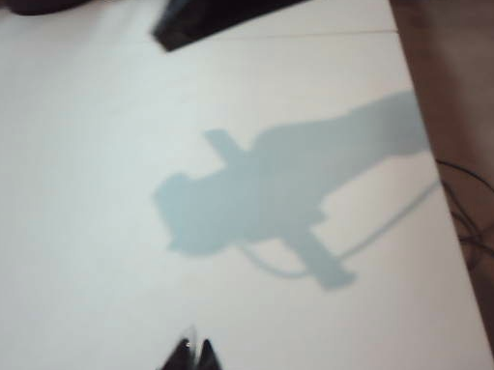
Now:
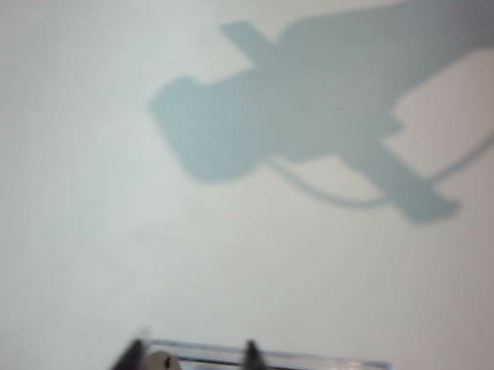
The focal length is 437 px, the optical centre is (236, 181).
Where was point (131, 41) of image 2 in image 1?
[140, 142]
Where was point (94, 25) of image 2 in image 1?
[112, 128]
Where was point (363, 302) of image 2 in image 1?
[286, 343]
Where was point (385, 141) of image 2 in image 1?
[314, 228]
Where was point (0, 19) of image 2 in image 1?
[40, 121]
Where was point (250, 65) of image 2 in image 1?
[225, 165]
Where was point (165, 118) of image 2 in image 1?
[162, 206]
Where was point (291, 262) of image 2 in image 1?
[242, 315]
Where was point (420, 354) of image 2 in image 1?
out of view
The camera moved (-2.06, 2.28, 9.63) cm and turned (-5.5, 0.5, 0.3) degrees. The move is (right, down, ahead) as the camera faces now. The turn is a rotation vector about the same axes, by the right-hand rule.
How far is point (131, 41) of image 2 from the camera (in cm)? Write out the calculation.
Same point in image 1: (140, 142)
Lens distortion: small
Corrected for the turn = (140, 142) rotated by (5.5, -0.5, -0.3) degrees = (134, 100)
Shift in y = 100 − 41 = 59 px
Pixels from centre = 100 − 181 = -81 px
Depth = (focal length × move down − pixels from centre × move ahead) ÷ shift = (437 × 2.28 − (-81) × 9.63) ÷ 59 = (996.36 − (-780.03)) ÷ 59 = 1776.39 ÷ 59 = 30.1 cm
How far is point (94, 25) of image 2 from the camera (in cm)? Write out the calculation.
Same point in image 1: (112, 128)
Lens distortion: small
Corrected for the turn = (112, 128) rotated by (5.5, -0.5, -0.3) degrees = (105, 85)
Shift in y = 85 − 25 = 60 px
Pixels from centre = 85 − 181 = -96 px
Depth = (focal length × move down − pixels from centre × move ahead) ÷ shift = (437 × 2.28 − (-96) × 9.63) ÷ 60 = (996.36 − (-924.48)) ÷ 60 = 1920.84 ÷ 60 = 32.0 cm
